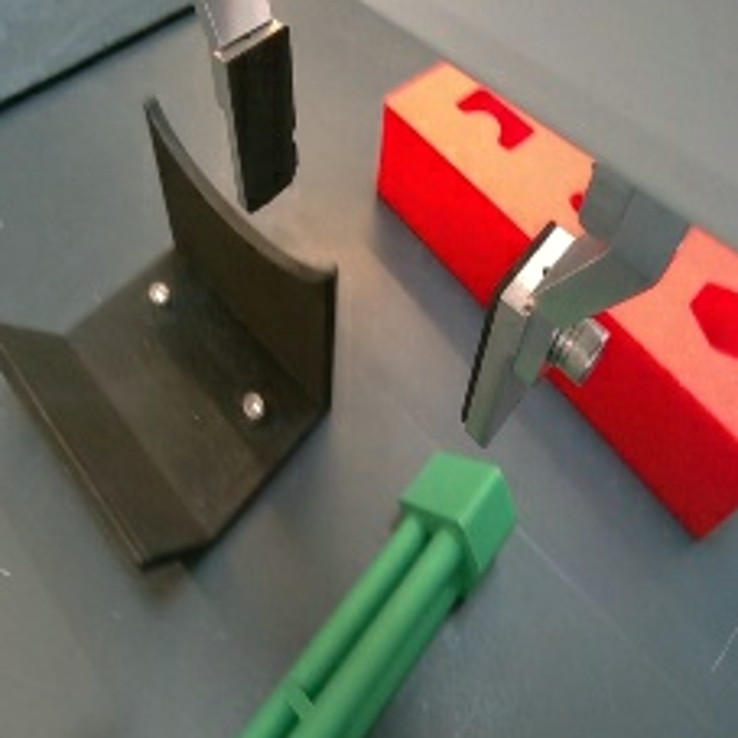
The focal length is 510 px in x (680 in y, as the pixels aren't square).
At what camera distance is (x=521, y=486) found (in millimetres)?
246

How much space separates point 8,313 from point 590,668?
1.023 feet

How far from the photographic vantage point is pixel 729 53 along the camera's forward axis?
0.175 feet

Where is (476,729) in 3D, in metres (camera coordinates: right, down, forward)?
(0.041, 0.105, 0.196)

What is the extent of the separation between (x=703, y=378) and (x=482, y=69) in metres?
0.20

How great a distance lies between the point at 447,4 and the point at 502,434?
20.2cm

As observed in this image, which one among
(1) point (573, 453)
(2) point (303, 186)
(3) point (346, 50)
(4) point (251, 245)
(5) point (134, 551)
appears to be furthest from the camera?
(3) point (346, 50)

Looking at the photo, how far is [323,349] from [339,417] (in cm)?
4.2

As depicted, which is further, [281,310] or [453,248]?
[453,248]

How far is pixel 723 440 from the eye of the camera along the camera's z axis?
21.3 cm

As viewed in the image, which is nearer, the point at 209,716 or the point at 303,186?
the point at 209,716

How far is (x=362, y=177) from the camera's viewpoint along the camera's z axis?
33.8 cm

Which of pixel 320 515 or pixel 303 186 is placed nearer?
pixel 320 515

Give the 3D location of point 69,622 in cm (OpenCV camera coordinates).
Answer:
(-12.2, 7.7, 19.7)

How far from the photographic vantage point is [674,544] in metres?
0.24

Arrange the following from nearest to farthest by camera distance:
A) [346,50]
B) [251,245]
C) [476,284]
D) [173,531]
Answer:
[173,531] → [251,245] → [476,284] → [346,50]

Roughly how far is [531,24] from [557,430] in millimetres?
217

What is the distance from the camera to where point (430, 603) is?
18.8 centimetres

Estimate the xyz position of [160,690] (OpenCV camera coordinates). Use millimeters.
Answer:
(-81, 94, 190)

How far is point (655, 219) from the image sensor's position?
8.7 cm

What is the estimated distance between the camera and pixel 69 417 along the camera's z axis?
0.21 m

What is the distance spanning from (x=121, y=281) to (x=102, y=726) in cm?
17.3

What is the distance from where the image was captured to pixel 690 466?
0.23 m
